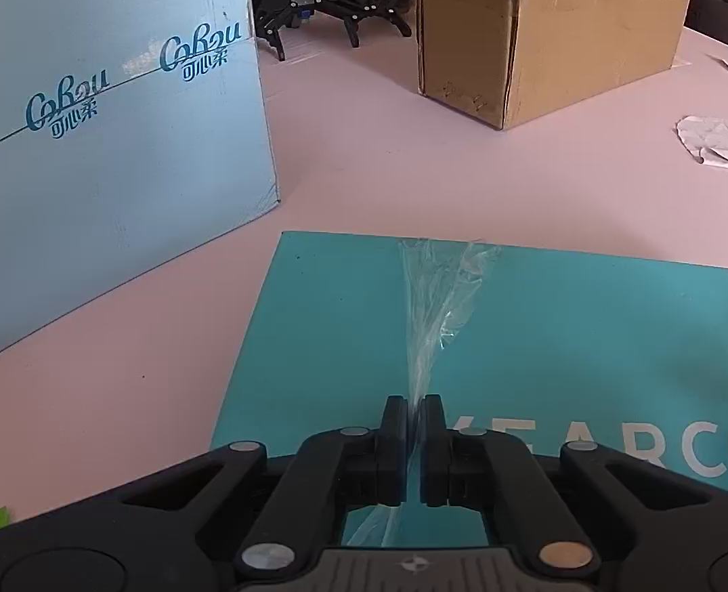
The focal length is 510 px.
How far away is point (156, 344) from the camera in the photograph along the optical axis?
0.29m

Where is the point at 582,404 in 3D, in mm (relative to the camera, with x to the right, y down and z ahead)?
(77, 39, 166)

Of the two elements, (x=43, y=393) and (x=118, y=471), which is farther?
(x=43, y=393)

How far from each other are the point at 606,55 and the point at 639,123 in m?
0.09

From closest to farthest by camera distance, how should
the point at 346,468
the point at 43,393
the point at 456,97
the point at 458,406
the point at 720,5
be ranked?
the point at 346,468
the point at 458,406
the point at 43,393
the point at 456,97
the point at 720,5

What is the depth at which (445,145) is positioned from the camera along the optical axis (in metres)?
0.43

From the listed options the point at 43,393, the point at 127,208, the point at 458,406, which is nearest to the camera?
the point at 458,406

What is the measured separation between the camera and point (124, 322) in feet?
1.00

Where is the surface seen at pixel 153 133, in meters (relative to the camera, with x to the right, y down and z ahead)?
(-0.131, -0.098, 0.281)

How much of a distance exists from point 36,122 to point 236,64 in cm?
12.8

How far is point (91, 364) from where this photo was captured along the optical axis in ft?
0.93

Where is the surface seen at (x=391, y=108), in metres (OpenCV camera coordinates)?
(0.025, -0.192, 0.494)

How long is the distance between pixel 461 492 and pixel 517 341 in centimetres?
9.7

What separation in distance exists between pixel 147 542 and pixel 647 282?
210 mm

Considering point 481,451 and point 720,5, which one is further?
point 720,5

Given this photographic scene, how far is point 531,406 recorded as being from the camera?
0.548ft

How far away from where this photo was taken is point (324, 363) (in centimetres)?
18.1

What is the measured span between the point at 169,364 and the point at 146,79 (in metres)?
0.17

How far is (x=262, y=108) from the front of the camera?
0.32 m

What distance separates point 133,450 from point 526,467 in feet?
0.73

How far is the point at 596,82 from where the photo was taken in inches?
19.22

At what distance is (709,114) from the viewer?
1.587ft
